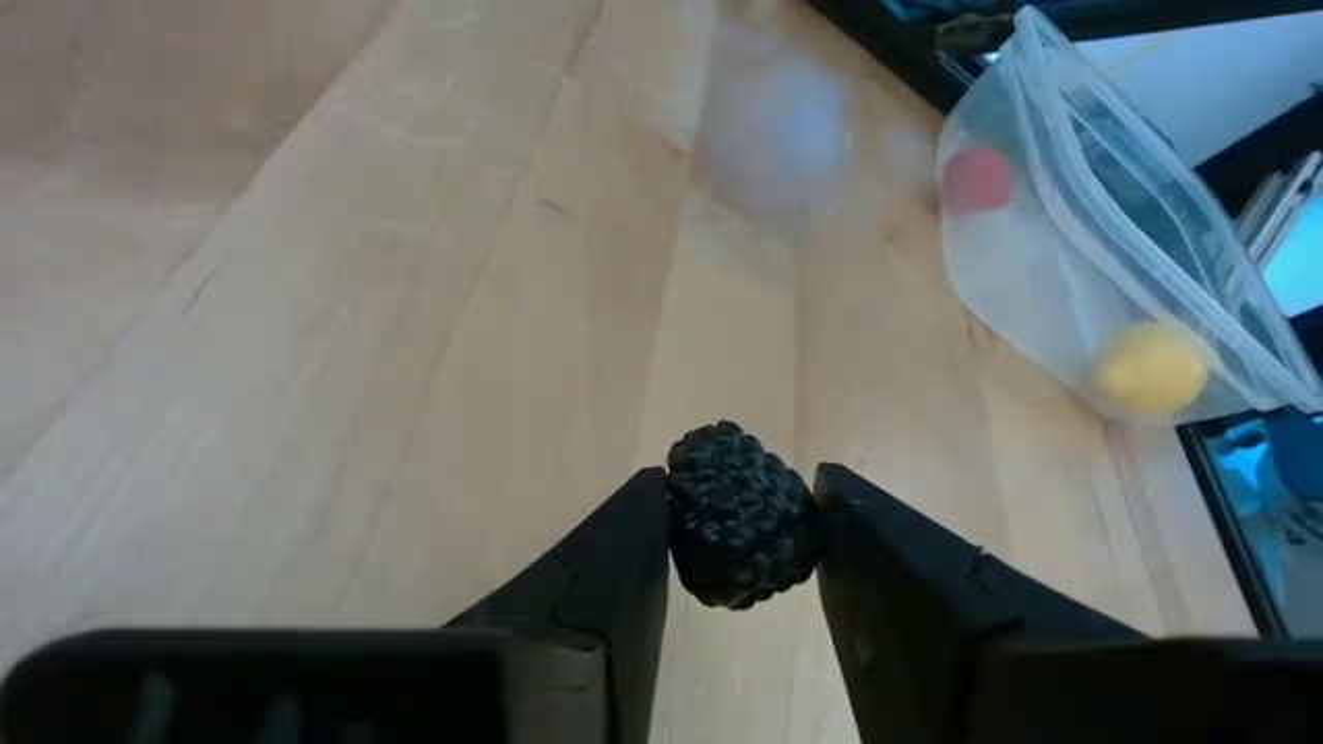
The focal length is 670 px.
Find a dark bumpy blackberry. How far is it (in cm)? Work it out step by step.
Position in the image: (741, 499)
Edges: (741, 430), (747, 605)
Size in pixels = sqrt((747 - 741)^2 + (605 - 430)^2) = 175 px
Actual size ≈ 2.6 cm
Distance from the camera = focal length * actual size / size in pixels = 670 * 2.6 / 175 = 10.0 cm
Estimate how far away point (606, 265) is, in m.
0.175
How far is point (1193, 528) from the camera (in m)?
0.318
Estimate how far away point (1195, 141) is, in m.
0.416
